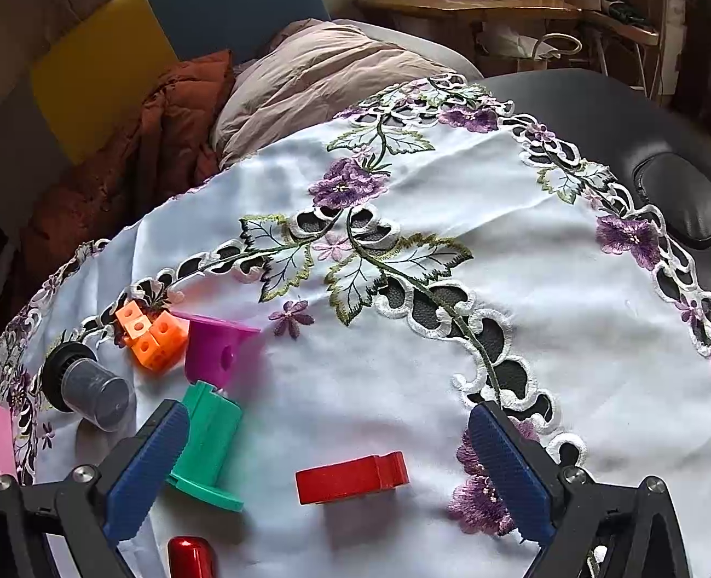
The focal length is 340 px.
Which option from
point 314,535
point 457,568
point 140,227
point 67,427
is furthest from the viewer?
point 140,227

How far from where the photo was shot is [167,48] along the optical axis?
533 millimetres

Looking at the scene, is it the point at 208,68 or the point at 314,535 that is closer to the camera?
the point at 314,535

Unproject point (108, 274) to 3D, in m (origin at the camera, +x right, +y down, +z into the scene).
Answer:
(-0.254, -0.018, 0.280)

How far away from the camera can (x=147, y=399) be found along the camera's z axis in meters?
0.191

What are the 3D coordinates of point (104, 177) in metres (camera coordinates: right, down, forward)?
(-0.458, -0.215, 0.469)

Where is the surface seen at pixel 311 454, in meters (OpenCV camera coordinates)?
(-0.022, 0.086, 0.159)

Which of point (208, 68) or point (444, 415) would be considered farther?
point (208, 68)

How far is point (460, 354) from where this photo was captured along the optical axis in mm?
172

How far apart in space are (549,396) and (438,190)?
0.162 metres

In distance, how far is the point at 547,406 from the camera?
0.473ft

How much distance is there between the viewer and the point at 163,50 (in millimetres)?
531

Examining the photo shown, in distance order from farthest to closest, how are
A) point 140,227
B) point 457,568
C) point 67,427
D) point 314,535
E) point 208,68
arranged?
point 208,68
point 140,227
point 67,427
point 314,535
point 457,568

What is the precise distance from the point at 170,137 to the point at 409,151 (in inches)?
16.10

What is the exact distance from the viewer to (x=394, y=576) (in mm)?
113

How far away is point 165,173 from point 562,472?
58.4 cm

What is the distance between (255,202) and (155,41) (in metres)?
0.652

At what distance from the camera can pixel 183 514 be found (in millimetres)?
144

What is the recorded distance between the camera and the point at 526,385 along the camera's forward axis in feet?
0.504

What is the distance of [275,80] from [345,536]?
53.2 centimetres

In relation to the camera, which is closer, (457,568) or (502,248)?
(457,568)

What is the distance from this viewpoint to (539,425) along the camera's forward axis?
139 millimetres

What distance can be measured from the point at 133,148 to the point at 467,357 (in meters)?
0.618
